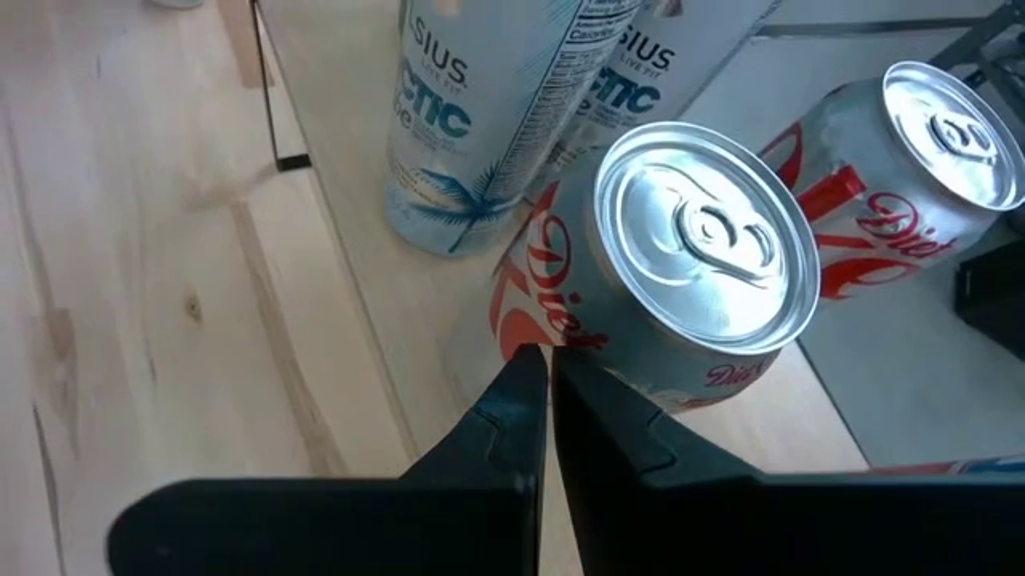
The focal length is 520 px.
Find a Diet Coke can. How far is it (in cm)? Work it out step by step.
Location: (657, 272)
Edge pixels: (527, 221), (765, 368)
Apparent size = √((765 - 527)² + (368 - 221)²) = 280 px
Real size ≈ 5.9 cm
Depth = focal length × real size / apparent size = 520 × 5.9 / 280 = 11.0 cm
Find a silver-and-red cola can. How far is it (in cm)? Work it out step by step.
Location: (899, 162)
Edge pixels: (859, 82), (938, 261)
Apparent size = √((938 - 859)² + (261 - 82)²) = 196 px
Real size ≈ 5.9 cm
Depth = focal length × real size / apparent size = 520 × 5.9 / 196 = 15.7 cm
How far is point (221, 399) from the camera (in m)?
0.31
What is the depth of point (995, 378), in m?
1.75
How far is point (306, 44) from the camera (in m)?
0.24
